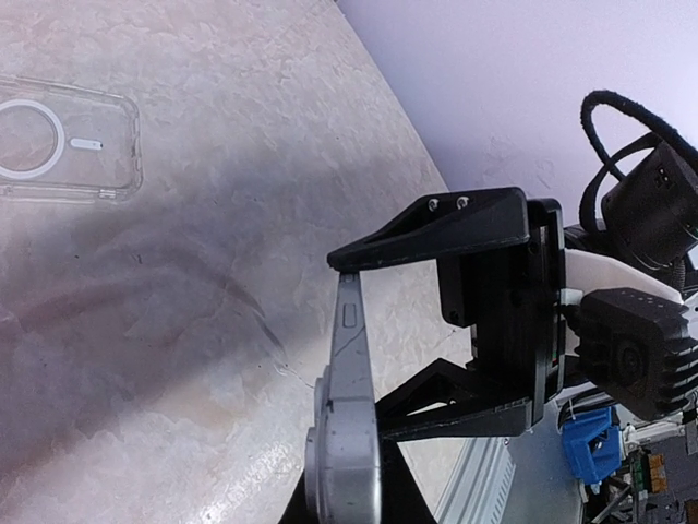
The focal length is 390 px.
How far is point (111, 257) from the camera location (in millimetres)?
178

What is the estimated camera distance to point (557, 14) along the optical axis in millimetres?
508

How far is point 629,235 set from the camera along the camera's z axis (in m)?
0.17

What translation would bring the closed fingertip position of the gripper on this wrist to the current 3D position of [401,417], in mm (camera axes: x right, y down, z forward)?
(22, 18, 66)

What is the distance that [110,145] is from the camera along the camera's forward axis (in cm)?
19.7

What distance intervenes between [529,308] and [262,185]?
0.21 meters

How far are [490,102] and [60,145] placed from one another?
65.7cm

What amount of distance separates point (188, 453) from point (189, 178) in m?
0.17

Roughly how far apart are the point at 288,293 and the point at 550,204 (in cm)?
18.2

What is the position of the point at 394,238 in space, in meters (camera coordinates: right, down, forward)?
(0.016, -0.009, 0.138)

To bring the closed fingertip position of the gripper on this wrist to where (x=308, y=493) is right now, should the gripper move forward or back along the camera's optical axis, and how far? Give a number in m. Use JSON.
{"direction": "back", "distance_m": 0.028}

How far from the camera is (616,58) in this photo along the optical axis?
0.48 meters

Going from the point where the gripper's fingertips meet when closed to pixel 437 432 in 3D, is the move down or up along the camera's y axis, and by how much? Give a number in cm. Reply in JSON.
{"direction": "down", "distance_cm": 2.4}

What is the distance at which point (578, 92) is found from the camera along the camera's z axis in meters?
0.54

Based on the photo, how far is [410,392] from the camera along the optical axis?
0.18 meters

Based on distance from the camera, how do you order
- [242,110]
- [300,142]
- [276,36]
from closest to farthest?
[242,110] → [300,142] → [276,36]

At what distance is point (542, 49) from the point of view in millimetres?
545

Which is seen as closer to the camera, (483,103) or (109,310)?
(109,310)

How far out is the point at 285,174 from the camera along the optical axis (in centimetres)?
31.8

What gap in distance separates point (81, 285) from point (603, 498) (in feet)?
14.26

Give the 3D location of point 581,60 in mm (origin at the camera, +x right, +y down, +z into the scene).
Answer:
(398, -347, 516)

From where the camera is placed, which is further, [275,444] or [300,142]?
[300,142]

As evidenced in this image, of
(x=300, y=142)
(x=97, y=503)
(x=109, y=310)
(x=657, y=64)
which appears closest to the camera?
(x=97, y=503)

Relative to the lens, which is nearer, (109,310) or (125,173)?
(109,310)

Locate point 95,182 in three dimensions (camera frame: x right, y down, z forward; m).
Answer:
(-0.144, -0.045, 0.182)

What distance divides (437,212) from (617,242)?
0.367 ft

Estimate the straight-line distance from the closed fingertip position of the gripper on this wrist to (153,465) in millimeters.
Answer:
123
